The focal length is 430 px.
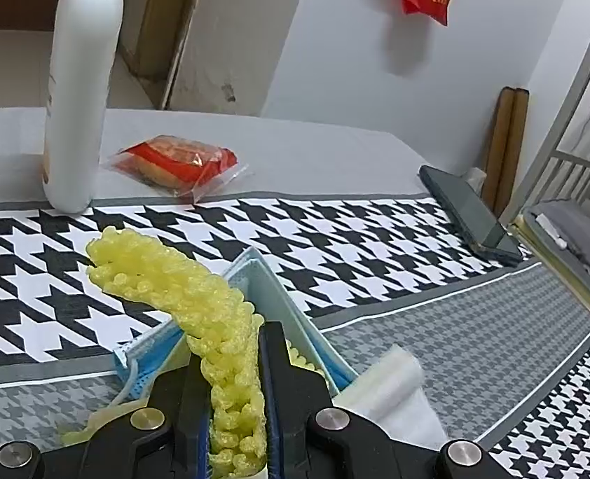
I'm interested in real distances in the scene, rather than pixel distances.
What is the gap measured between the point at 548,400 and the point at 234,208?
0.28 metres

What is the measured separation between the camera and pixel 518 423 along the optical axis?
23.8 cm

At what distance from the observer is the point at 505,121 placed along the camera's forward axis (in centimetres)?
206.7

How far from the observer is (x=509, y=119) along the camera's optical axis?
6.797ft

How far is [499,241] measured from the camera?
42.2cm

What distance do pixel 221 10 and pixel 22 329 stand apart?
1.70 meters

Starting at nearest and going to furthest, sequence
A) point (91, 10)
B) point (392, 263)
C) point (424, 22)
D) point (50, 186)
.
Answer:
point (91, 10) → point (50, 186) → point (392, 263) → point (424, 22)

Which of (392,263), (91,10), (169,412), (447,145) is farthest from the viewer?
(447,145)

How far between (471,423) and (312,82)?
132.9cm

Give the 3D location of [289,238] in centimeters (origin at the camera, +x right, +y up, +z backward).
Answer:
(-0.4, 0.1, -31.1)

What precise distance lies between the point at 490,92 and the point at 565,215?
82.6 cm

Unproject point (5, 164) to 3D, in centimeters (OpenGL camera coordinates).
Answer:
(-20.7, 5.3, -25.7)

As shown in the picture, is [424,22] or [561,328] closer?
[561,328]

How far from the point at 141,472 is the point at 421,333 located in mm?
239

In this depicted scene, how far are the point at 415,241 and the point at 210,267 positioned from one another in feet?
0.66

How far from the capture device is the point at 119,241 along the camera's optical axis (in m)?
0.09

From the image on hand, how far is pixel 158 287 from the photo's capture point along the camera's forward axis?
9.1cm

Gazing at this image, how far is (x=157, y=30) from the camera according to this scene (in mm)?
2396

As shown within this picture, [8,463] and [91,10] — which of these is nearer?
[8,463]

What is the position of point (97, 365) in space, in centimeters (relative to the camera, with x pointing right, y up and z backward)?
(-8.8, -5.9, -17.5)

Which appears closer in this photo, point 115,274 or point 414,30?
point 115,274

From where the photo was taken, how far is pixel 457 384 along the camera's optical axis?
250 mm

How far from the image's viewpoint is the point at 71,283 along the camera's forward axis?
0.20 metres
